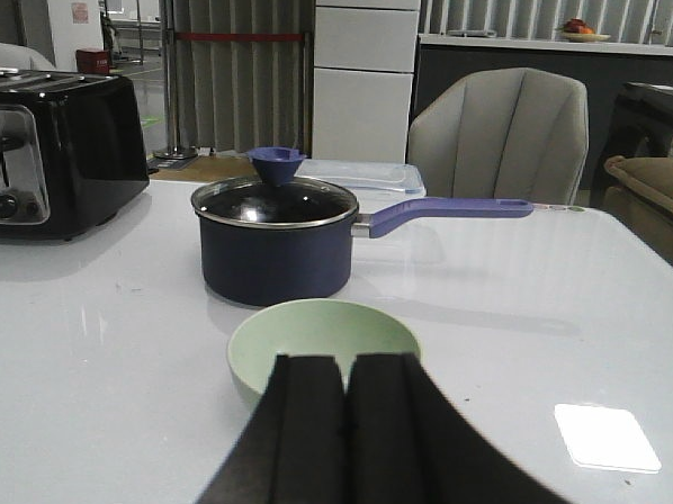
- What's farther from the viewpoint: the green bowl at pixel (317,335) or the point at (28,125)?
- the point at (28,125)
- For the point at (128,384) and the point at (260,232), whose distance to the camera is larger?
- the point at (260,232)
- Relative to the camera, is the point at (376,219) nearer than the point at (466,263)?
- yes
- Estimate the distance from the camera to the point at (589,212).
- about 896 mm
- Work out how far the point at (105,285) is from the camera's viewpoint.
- about 582 mm
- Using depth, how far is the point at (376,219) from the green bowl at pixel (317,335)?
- about 175 mm
